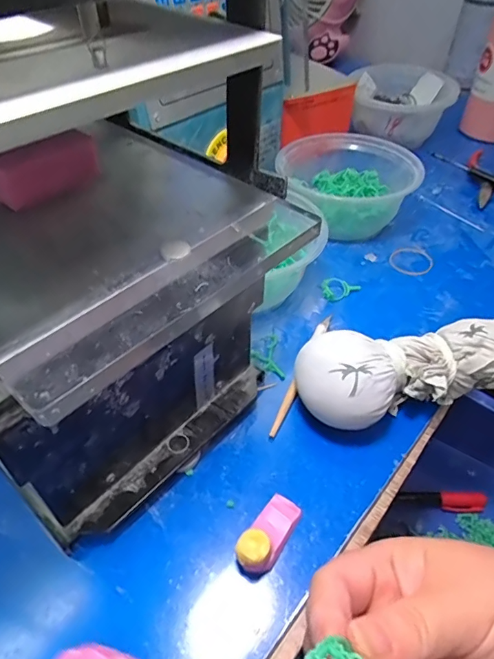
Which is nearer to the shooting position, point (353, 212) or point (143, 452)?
point (143, 452)

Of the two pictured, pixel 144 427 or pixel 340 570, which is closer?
pixel 340 570

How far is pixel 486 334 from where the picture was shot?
0.287 metres

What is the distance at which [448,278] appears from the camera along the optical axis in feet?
1.332

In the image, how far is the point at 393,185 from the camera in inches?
17.94

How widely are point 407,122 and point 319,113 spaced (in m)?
0.110

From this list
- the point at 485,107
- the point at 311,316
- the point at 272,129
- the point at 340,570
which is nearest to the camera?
the point at 340,570

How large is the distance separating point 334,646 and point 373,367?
0.527ft

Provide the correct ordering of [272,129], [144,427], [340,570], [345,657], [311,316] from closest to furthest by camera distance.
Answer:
[345,657], [340,570], [144,427], [311,316], [272,129]

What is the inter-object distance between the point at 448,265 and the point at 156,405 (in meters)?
0.307

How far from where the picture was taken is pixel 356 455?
0.285 meters

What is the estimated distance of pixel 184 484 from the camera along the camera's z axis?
10.69 inches

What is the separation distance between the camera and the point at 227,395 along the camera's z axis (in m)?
0.299

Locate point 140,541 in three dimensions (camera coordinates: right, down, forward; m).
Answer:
(-0.058, 0.116, 0.248)

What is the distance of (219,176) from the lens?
221 mm

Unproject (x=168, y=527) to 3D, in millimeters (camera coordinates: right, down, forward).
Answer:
(-43, 111, 254)

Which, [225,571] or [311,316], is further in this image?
[311,316]

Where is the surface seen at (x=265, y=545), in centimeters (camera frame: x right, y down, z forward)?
(0.9, 11.0, 23.1)

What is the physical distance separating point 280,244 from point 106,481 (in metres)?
0.158

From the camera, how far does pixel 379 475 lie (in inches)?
10.94

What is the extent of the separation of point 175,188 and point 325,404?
150 mm

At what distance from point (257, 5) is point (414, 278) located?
0.956 feet

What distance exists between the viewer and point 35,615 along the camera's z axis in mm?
225
